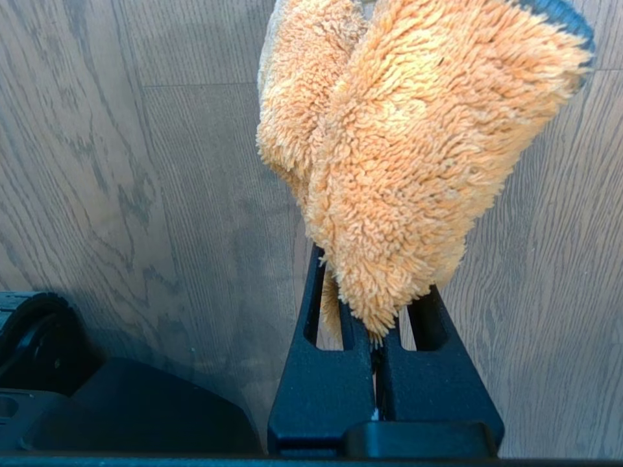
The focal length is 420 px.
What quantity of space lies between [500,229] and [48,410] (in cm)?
44.9

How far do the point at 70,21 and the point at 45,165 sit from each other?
0.144 metres

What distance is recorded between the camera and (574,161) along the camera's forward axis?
40.4cm

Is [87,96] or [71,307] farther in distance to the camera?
[71,307]

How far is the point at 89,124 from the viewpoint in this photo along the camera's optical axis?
0.408 m

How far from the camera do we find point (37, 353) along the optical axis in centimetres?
43.2

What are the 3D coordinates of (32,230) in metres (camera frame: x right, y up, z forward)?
(-0.304, 0.003, 0.460)

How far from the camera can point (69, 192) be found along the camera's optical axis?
439 mm

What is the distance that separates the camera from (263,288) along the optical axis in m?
0.479

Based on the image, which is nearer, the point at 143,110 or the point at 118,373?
the point at 143,110

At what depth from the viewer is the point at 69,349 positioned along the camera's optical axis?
488mm

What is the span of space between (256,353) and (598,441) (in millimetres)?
496

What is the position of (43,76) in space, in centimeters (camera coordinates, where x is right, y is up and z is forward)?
(-24.9, 14.6, 39.1)

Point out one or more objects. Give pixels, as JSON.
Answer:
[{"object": "orange cloth", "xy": [404, 149]}]

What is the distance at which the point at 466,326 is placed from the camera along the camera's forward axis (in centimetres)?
49.3

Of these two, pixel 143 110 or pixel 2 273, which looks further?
pixel 2 273

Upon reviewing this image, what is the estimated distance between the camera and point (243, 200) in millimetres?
435

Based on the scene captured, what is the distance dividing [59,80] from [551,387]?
0.660 m
